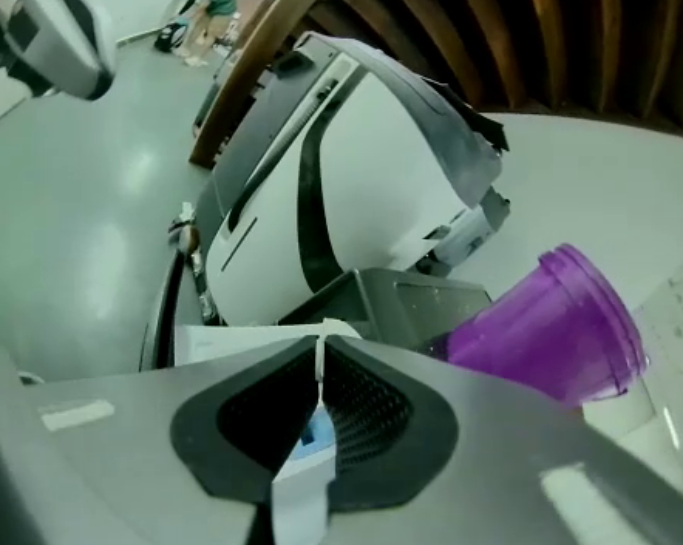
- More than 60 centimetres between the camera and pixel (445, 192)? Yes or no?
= no
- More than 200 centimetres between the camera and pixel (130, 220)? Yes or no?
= no
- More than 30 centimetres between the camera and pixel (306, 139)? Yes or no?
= yes
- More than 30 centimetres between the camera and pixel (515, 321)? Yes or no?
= no
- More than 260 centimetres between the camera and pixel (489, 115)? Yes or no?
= no
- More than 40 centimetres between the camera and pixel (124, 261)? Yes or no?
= yes
